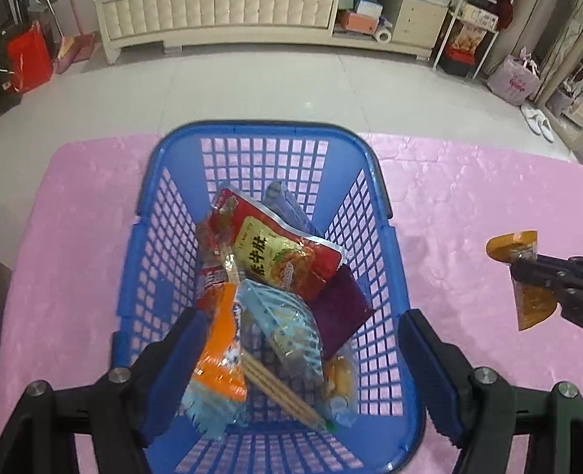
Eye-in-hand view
What distance is the blue plastic basket @ (384,212) from the camera at?
A: 9 inches
B: 14 inches
A
What distance is there between the white cabinet @ (243,5) and the pouch @ (518,245)?
A: 26 inches
B: 83 inches
C: 38 inches
D: 56 inches
D
Looking at this photo, is the white cabinet @ (243,5) or the pouch @ (518,245) farther from where the picture was taken?
A: the pouch
B: the white cabinet
B
Give me the direct distance from point (69,301) to the blue plastic basket @ (384,212).
A: 13 inches
B: 8 inches
A
I want to know how far point (375,21) is from point (488,217).
A: 76 inches
B: 53 inches
B
Can you tell if point (108,234) is more than 30 inches away from the camera?
A: No
B: Yes
A
